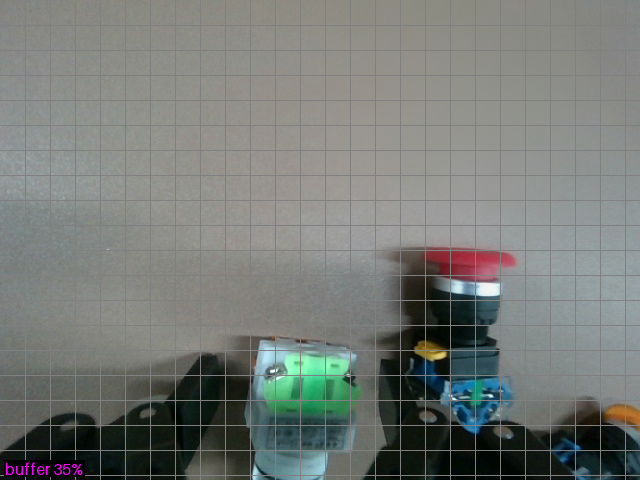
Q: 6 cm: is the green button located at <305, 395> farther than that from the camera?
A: Yes
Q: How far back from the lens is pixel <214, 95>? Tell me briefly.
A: The camera sees pixel <214, 95> at a depth of 15.1 cm.
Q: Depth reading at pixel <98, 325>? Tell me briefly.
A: The photo places pixel <98, 325> at a depth of 13.8 cm.
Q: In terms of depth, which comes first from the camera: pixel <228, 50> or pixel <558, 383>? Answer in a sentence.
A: Of pixel <228, 50> and pixel <558, 383>, nearest the camera position is pixel <228, 50>.
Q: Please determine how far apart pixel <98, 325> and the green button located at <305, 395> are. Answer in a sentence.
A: Pixel <98, 325> and the green button located at <305, 395> sit about 7.8 cm from each other.
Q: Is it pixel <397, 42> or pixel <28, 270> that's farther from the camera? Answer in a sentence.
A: Of pixel <397, 42> and pixel <28, 270>, the one farther from the camera is pixel <397, 42>.
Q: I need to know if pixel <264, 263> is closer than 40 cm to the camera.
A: Yes
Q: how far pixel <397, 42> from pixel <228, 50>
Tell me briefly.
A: The Euclidean distance from pixel <397, 42> to pixel <228, 50> measures 7.7 cm.
